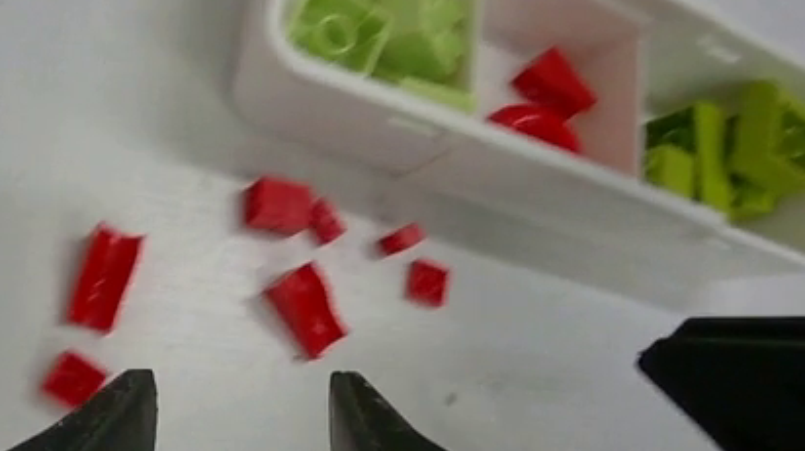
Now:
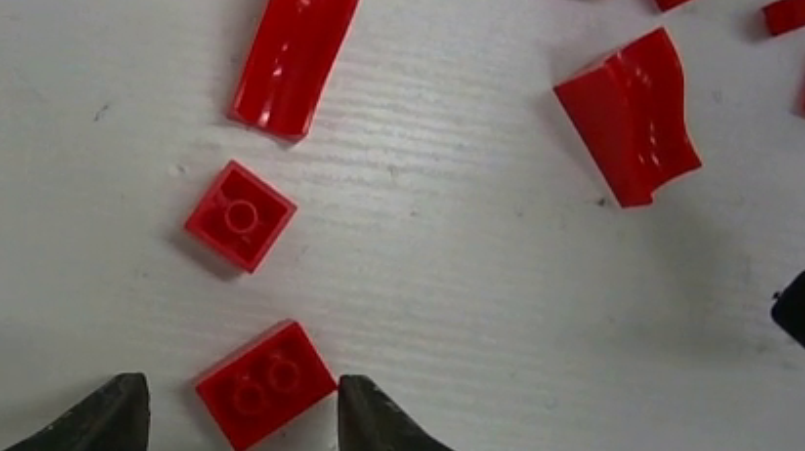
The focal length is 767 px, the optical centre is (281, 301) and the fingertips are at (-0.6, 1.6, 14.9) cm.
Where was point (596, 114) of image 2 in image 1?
[287, 306]
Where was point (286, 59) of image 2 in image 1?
[100, 288]
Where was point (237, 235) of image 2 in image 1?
[75, 392]
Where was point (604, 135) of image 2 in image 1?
[293, 318]
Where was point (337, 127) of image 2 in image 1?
[131, 323]
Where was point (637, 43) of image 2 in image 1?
[305, 267]
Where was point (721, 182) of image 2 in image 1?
[365, 341]
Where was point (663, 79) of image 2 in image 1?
[323, 285]
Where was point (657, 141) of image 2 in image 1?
[325, 320]
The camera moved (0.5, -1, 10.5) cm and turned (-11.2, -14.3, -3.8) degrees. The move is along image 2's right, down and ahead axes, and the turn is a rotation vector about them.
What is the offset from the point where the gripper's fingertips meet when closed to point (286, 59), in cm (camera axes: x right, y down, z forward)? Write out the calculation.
Match in image 1: (100, 288)
Lens distortion: small
Corrected for the turn = (100, 288) rotated by (11.2, 14.3, 3.8) degrees = (299, 132)
Disparity in y = 132 - 59 = 73 px
Pixels from centre = 132 - 301 = -169 px
Depth = (focal length × move down - pixels from centre × move ahead) / disparity = (767 × (-1) - (-169) × 10.5) / 73 = (-767 - (-1774.5)) / 73 = 1007.5 / 73 = 13.8 cm
Right of the camera = (x - centre x) × depth / focal length = (286 - 281) × 13.8 / 767 = 0.1 cm
Down from the camera = (y - centre y) × depth / focal length = (59 - 301) × 13.8 / 767 = -4.4 cm
Offset = (right, down, depth) - fingertips = (0.1, -4.4, 13.8) - (-0.6, 1.6, 14.9) = (0.7, -6.0, -1.1) cm
Is that point where the fingertips would close? no
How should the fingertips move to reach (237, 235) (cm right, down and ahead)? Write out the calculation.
Match in image 1: (75, 392)
Lens distortion: small
Corrected for the turn = (75, 392) rotated by (11.2, 14.3, 3.8) degrees = (271, 233)
Disparity in x = 271 - 237 = 34 px
Pixels from centre = 271 - 281 = -10 px
Depth = (focal length × move right - pixels from centre × move ahead) / disparity = (767 × 0.5 - (-10) × 10.5) / 34 = (383.5 - (-105)) / 34 = 488.5 / 34 = 14.4 cm
Right of the camera = (x - centre x) × depth / focal length = (237 - 281) × 14.4 / 767 = -0.8 cm
Down from the camera = (y - centre y) × depth / focal length = (235 - 301) × 14.4 / 767 = -1.2 cm
Offset = (right, down, depth) - fingertips = (-0.8, -1.2, 14.4) - (-0.6, 1.6, 14.9) = (-0.2, -2.8, -0.5) cm
Is that point where the fingertips would close? no
